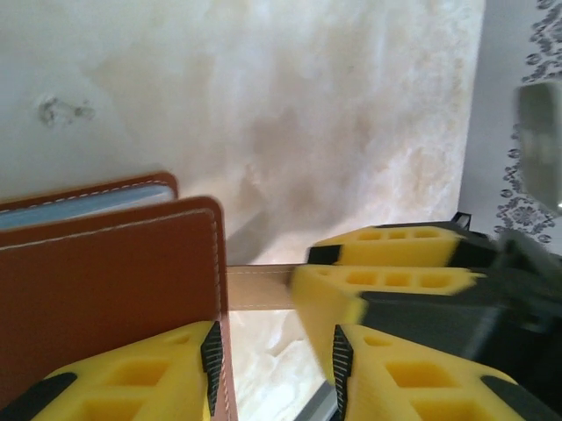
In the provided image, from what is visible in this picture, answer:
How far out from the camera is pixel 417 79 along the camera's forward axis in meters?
0.27

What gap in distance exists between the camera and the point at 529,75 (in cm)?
42.5

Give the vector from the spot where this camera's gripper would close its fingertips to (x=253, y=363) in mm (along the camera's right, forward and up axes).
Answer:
(-12, 87, -45)

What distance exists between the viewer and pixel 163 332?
3.25 inches

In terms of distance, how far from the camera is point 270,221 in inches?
6.55

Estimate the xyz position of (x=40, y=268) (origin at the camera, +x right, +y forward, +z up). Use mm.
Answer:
(-50, 73, -12)

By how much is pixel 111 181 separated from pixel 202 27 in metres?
0.06

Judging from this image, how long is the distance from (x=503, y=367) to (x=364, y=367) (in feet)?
0.20

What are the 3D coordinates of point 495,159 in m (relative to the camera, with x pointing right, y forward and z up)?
(0.311, 0.482, 0.077)

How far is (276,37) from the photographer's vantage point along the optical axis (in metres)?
0.14

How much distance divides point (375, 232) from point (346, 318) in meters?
0.07

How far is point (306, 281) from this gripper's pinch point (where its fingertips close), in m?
0.04

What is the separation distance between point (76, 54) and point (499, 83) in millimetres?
514

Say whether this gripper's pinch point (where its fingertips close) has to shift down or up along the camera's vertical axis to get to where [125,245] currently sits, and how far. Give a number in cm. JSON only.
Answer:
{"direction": "up", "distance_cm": 2.7}

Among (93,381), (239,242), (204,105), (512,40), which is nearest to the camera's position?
(93,381)

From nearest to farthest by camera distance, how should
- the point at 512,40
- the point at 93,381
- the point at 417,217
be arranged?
1. the point at 93,381
2. the point at 417,217
3. the point at 512,40

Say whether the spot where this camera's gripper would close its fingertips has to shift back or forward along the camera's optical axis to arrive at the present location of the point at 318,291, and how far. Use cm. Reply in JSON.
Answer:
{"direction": "forward", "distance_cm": 2.8}

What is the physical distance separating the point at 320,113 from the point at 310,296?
9.8cm

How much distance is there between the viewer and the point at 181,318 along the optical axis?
0.295ft

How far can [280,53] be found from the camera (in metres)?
0.15

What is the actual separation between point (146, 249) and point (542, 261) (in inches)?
5.21

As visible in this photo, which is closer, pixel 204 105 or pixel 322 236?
pixel 204 105

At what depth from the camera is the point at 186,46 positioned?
11.4 centimetres

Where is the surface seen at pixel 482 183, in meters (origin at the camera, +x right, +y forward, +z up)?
(0.306, 0.505, 0.044)

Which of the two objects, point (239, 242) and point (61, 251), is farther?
point (239, 242)

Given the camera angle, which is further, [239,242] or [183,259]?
[239,242]

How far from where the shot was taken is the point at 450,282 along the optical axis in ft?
0.36
